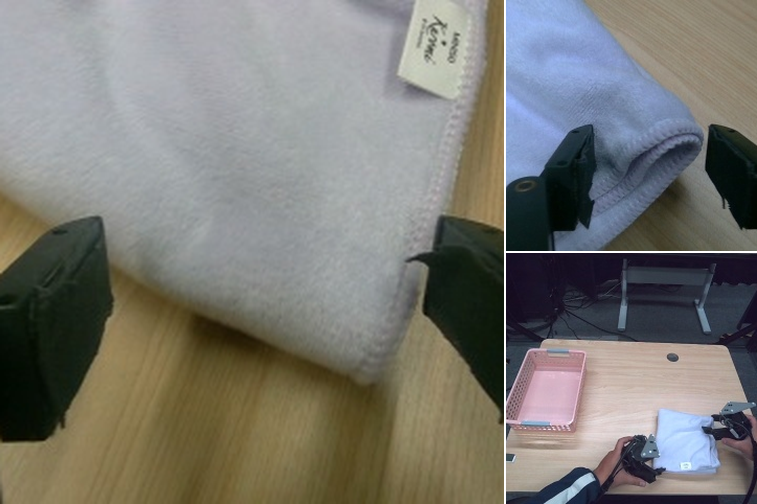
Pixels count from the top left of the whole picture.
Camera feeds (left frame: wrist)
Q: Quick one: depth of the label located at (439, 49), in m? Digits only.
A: 0.155
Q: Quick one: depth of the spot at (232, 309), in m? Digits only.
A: 0.123
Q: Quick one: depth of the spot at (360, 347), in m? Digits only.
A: 0.118
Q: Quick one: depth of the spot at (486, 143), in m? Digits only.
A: 0.160
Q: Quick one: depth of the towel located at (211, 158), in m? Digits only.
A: 0.138
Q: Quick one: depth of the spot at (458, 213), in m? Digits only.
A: 0.148
